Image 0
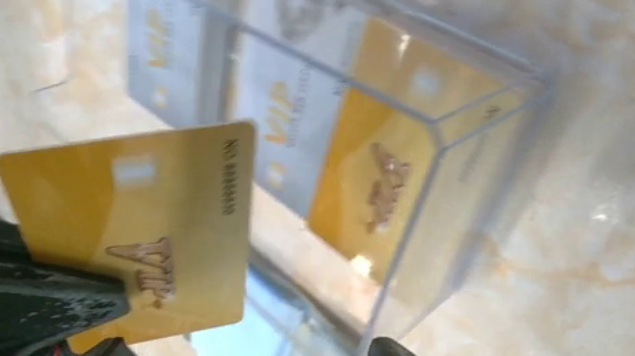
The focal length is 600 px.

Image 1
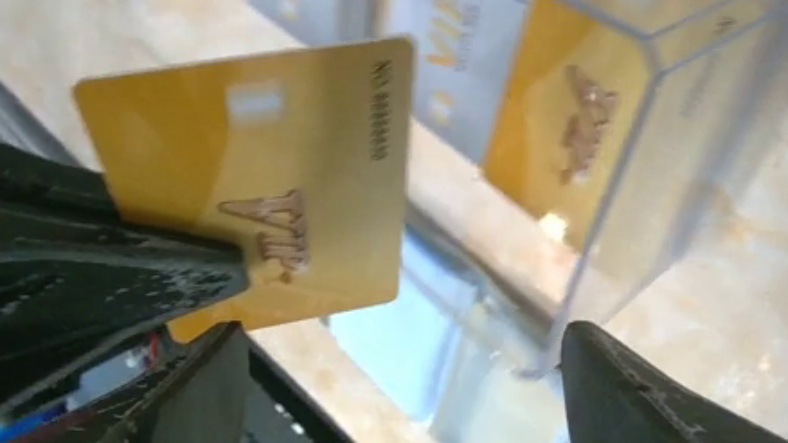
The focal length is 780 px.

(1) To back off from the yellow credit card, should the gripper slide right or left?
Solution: Right.
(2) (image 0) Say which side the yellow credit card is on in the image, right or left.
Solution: Left.
